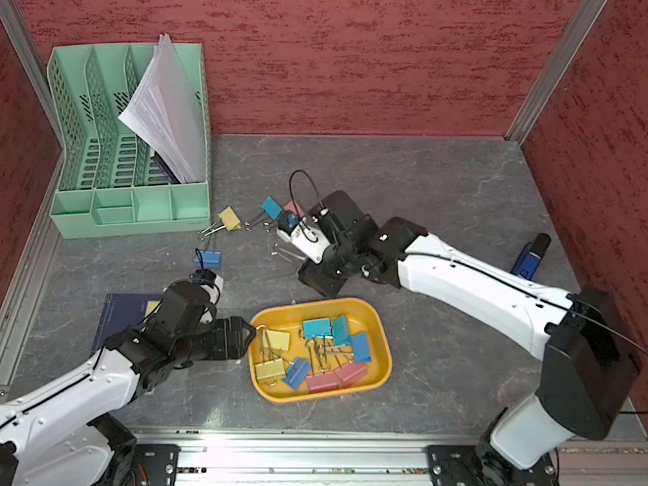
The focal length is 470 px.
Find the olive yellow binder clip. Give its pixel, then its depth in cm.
(275, 340), 86.8 cm
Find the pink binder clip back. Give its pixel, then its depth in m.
(327, 381), 0.845 m
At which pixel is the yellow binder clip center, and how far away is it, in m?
(267, 369), 0.835 m
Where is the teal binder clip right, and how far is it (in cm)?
(341, 325), 88.7 cm
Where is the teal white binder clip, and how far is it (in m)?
(313, 329), 0.891 m
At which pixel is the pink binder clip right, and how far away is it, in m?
(352, 374), 0.831 m
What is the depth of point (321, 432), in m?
0.803
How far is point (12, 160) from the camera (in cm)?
102.1
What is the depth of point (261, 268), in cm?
99.2
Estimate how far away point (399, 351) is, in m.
0.886
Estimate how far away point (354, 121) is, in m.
1.234
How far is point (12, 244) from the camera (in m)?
1.025
